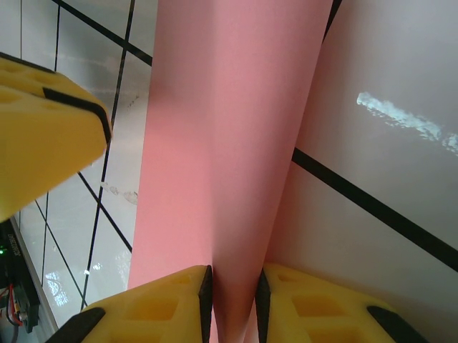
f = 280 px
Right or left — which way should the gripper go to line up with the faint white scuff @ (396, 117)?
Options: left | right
right
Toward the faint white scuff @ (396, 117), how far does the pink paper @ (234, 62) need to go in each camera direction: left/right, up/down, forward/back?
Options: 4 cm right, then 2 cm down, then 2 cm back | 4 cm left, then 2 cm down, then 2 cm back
4 cm right, then 2 cm down, then 2 cm back
